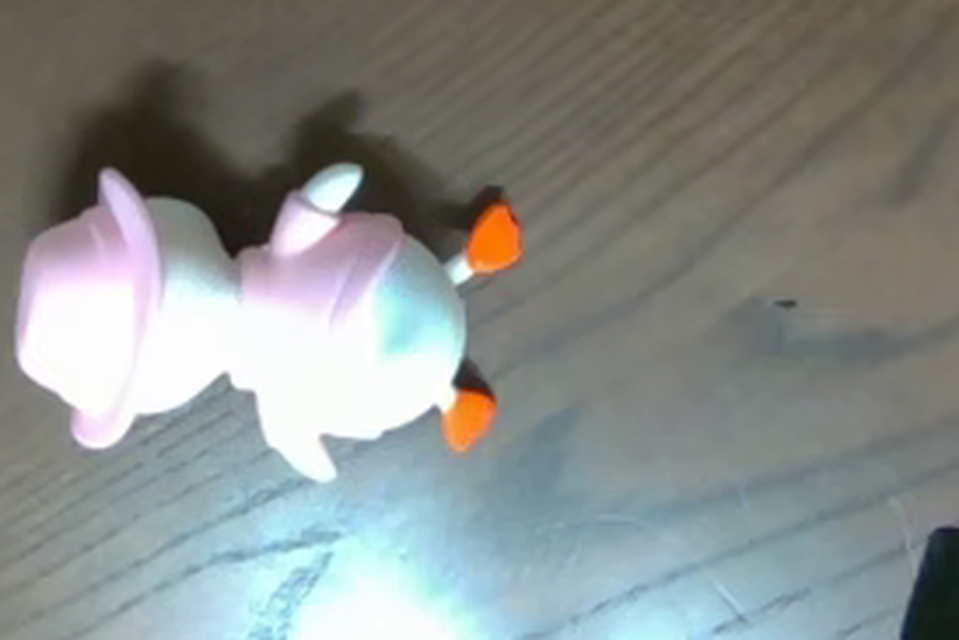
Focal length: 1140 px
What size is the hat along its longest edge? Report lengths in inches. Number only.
2.1
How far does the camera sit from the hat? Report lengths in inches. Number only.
10.1
